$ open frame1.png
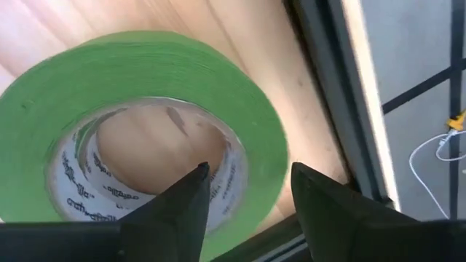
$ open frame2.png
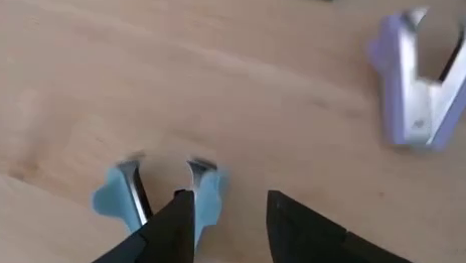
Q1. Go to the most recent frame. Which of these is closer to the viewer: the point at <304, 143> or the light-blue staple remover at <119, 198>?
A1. The light-blue staple remover at <119, 198>.

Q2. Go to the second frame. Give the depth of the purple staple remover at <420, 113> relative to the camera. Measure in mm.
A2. 141 mm.

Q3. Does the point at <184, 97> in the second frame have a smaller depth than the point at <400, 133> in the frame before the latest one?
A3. Yep.

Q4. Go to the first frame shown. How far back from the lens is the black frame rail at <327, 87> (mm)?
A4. 137 mm.

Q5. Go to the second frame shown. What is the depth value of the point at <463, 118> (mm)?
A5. 152 mm.

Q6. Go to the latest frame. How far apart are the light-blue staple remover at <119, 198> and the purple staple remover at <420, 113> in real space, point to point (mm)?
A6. 128 mm.

